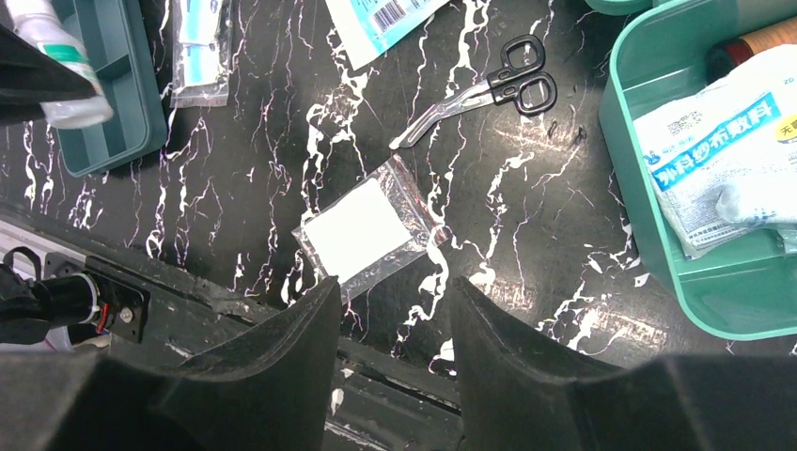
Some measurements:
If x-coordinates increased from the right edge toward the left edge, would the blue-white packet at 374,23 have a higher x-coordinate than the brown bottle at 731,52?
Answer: yes
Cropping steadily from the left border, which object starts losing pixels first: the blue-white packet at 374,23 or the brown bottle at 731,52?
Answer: the blue-white packet
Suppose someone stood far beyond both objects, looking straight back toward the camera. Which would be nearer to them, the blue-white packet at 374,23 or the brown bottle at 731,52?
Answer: the blue-white packet
